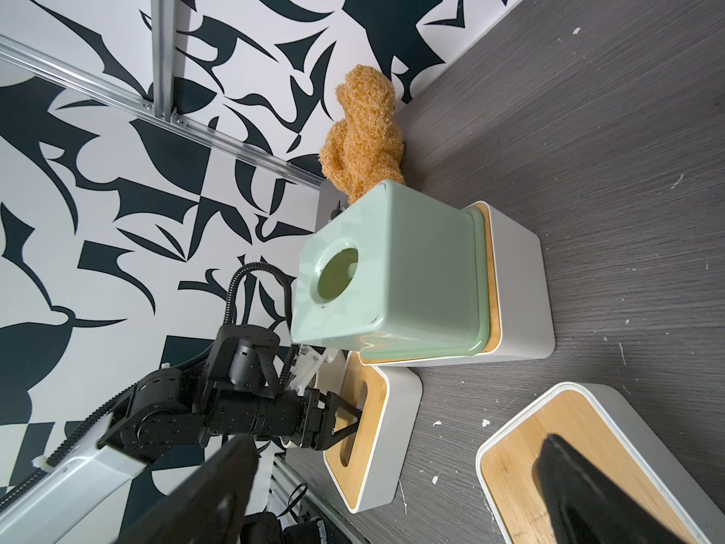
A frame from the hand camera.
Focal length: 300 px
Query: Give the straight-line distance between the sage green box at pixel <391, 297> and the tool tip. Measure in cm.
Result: Distance is 11.4 cm.
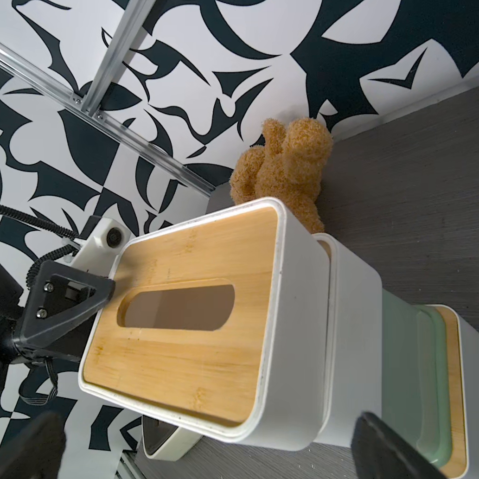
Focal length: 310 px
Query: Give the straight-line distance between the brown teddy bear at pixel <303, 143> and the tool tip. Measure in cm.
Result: Distance is 42.1 cm.
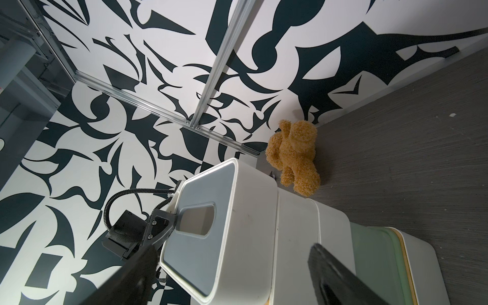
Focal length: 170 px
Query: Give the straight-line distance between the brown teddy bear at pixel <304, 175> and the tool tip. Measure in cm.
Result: Distance is 43.7 cm.
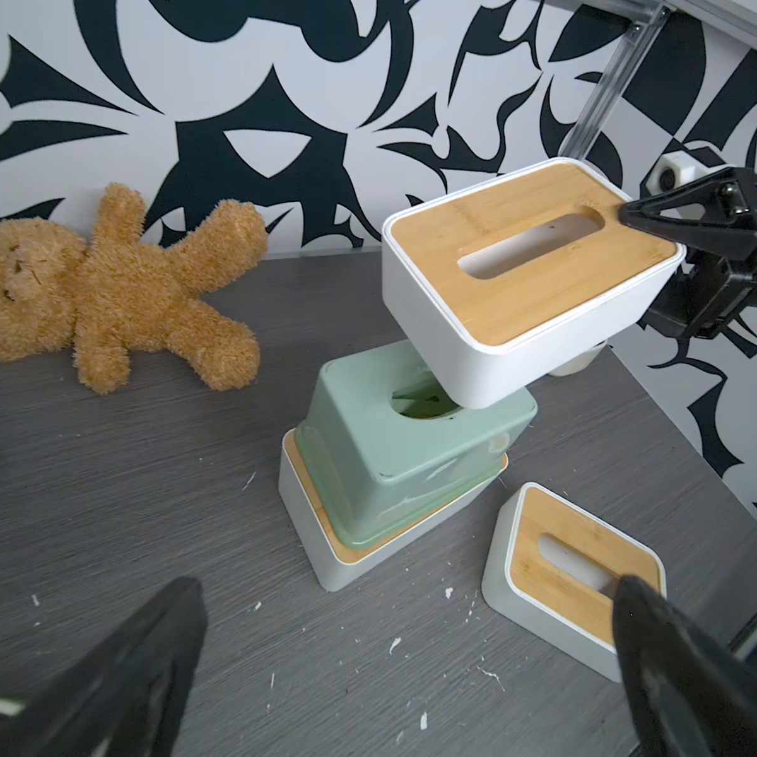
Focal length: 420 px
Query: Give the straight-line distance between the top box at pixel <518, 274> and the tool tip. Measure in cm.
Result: Distance is 20.2 cm.
